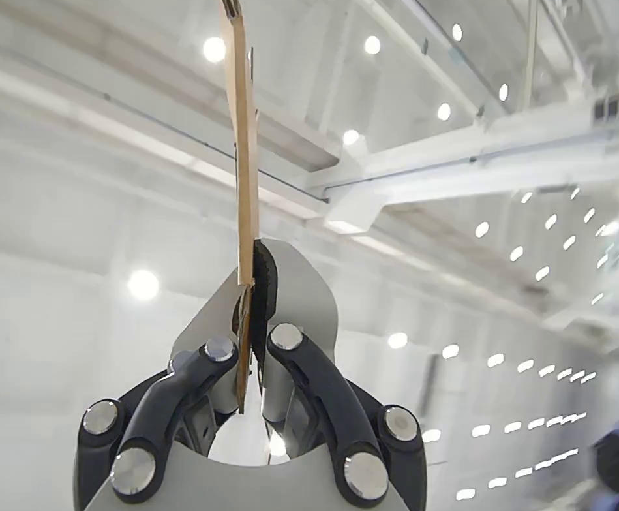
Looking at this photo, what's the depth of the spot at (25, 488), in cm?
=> Around 186.6 centimetres
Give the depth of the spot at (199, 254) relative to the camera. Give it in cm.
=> Around 252.8 centimetres
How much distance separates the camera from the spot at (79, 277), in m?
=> Around 2.066 metres
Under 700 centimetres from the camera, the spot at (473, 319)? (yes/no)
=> Yes
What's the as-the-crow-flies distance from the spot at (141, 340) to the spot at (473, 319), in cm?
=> Around 423.3 centimetres
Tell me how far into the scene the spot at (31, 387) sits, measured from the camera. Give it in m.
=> Around 1.934 metres
